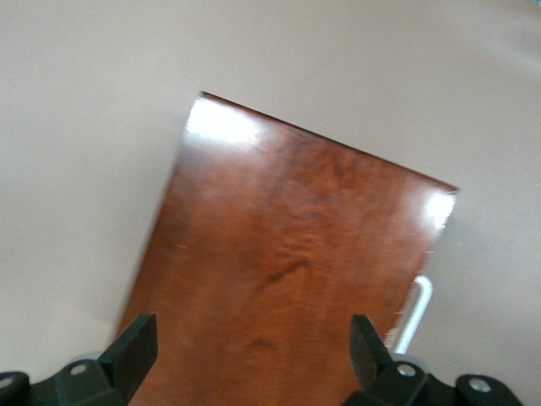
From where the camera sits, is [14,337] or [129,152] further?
[14,337]

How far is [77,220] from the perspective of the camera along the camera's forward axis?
1.926ft

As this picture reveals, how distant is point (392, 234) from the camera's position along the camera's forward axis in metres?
0.297

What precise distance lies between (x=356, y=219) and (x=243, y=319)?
0.146 meters

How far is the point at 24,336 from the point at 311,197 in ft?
2.079

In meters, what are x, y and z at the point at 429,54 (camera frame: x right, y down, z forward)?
(0.235, -0.219, 0.484)

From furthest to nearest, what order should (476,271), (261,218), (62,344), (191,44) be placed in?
(62,344) > (191,44) > (476,271) > (261,218)

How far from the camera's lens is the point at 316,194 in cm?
30.7

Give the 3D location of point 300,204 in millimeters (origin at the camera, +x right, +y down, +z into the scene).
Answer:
(28, 1, 310)

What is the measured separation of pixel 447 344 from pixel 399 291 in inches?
10.97

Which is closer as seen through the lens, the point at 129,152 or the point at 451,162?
the point at 451,162

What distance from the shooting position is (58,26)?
1.916ft

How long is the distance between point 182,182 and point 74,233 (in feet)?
1.234

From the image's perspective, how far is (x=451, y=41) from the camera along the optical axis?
47.9 cm

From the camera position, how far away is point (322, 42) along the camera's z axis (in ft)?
1.670

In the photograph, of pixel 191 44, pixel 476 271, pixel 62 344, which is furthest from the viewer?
pixel 62 344

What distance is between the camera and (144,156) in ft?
1.849

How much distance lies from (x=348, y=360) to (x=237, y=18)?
513 millimetres

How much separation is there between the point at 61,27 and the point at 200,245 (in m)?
0.525

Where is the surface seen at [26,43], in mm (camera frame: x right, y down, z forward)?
(-436, -286, 594)

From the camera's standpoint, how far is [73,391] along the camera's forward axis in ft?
0.303

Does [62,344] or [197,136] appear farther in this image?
[62,344]

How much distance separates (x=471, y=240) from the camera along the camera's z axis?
48.2 centimetres
